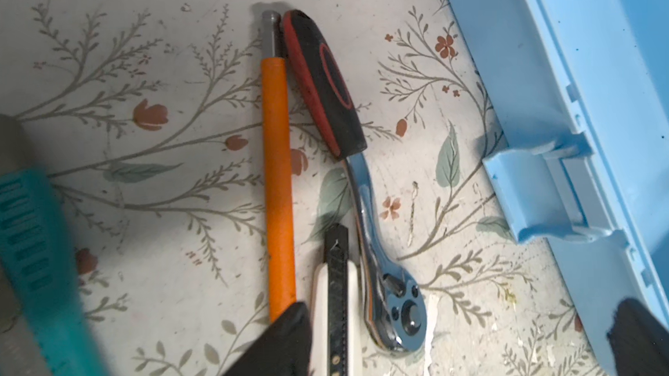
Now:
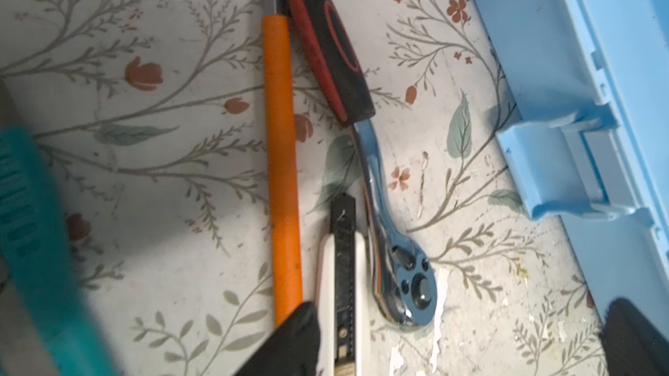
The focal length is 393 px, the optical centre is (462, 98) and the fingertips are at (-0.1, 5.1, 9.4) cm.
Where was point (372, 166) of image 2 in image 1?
[364, 197]
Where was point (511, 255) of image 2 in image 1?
[499, 280]
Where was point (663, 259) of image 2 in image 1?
[638, 278]
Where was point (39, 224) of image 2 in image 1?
[51, 260]
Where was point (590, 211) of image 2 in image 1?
[571, 233]
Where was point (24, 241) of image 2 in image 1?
[37, 275]
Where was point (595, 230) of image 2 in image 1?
[577, 252]
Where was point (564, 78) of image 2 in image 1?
[544, 108]
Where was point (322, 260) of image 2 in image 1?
[316, 288]
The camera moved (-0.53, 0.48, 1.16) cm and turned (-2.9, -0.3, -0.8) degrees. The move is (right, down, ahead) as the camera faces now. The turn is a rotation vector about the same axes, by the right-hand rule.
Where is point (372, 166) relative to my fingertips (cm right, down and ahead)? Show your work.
Match in image 1: (364, 197)
Lens distortion: small
Corrected for the turn = (364, 197) rotated by (2.9, 0.3, 0.8) degrees = (366, 175)
Shift in y = 175 − 166 = 9 px, too small to triangulate
Estimated depth ≈ 16.4 cm
Right of the camera ≈ -3.8 cm
Down from the camera ≈ 2.6 cm
Offset = (right, down, depth) − fingertips = (-3.8, 2.6, 16.4) − (-0.1, 5.1, 9.4) = (-3.7, -2.5, 7.0) cm
If I closed now, would that point be between the fingertips? no
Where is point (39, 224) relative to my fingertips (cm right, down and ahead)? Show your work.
Match in image 1: (51, 260)
Lens distortion: small
Corrected for the turn = (51, 260) rotated by (2.9, 0.3, 0.8) degrees = (61, 231)
Shift in x = 61 − 39 = 22 px
Pixels from centre = 61 − 462 = -401 px
Depth = (focal length × move right − pixels from centre × move ahead) / shift = (393 × (-0.53) − (-401) × 1.16) / 22 = (-208.29 − (-465.16)) / 22 = 256.87 / 22 = 11.7 cm
Right of the camera ≈ -12.7 cm
Down from the camera ≈ 3.5 cm
Offset = (right, down, depth) − fingertips = (-12.7, 3.5, 11.7) − (-0.1, 5.1, 9.4) = (-12.6, -1.6, 2.3) cm
If I closed now, would that point be between the fingertips? no
